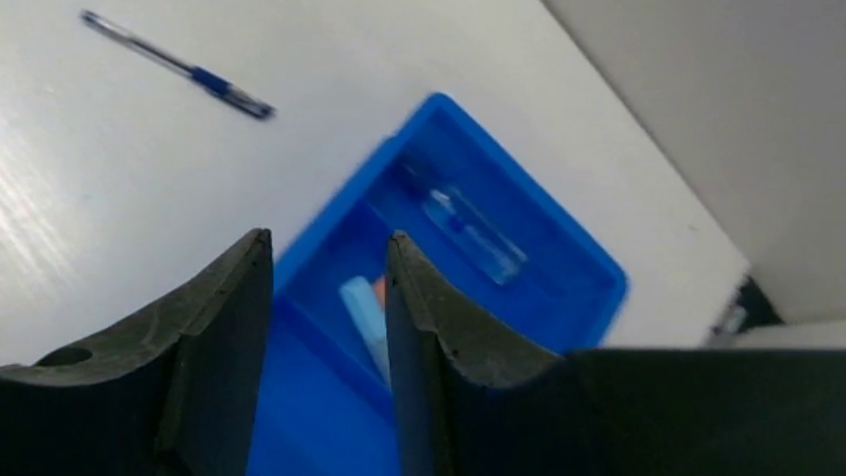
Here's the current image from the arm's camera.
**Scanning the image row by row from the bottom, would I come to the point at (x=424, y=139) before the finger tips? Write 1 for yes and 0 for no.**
0

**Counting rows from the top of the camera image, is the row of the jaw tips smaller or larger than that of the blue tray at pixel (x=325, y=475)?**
smaller

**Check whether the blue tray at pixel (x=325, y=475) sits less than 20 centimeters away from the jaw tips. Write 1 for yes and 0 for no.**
0

